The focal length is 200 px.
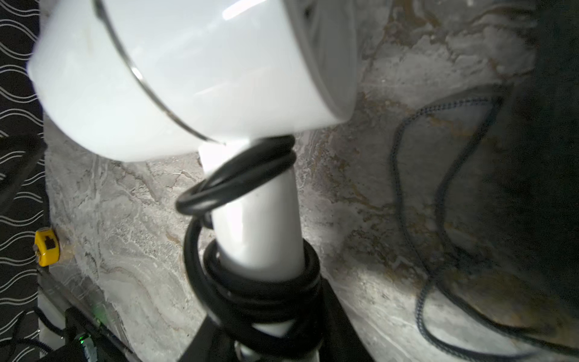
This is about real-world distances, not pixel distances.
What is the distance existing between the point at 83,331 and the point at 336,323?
0.46 metres

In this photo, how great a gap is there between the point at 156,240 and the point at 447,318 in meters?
0.26

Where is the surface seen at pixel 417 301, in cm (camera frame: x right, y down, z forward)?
(7.7, 6.5, 11.3)

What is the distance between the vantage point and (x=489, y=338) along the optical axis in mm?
100

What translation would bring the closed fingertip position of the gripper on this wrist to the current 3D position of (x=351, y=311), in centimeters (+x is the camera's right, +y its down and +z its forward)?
(4.6, 3.1, 3.6)

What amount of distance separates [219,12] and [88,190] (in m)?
0.40

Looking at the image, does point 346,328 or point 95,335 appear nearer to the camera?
point 346,328

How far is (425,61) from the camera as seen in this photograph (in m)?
0.11

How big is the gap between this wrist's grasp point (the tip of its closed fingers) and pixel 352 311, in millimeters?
66

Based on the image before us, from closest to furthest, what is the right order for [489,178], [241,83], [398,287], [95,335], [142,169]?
[241,83] < [489,178] < [398,287] < [142,169] < [95,335]

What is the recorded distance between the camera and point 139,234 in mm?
249

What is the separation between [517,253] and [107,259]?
0.42 meters

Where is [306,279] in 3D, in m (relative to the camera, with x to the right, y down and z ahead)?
(0.009, 0.032, 0.069)

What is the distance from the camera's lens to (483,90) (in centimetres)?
9.7

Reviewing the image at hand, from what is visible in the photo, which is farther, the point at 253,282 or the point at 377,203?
the point at 377,203

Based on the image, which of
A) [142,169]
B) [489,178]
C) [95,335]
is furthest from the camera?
[95,335]

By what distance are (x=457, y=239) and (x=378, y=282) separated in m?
0.05

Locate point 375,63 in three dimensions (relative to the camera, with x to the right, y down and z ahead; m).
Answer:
(0.056, -0.062, 0.119)

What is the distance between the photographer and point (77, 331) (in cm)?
33.3

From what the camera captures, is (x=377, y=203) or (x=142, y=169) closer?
(x=377, y=203)

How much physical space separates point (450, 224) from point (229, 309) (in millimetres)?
114

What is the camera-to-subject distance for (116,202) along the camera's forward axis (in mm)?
274

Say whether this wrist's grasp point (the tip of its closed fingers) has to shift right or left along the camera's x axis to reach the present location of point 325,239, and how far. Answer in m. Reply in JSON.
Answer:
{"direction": "right", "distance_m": 0.030}

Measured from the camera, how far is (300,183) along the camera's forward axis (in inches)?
5.70

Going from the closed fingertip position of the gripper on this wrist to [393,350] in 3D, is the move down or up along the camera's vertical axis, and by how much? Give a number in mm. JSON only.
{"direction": "down", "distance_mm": 46}

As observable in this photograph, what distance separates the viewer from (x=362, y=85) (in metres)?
0.12

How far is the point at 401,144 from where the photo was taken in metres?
0.11
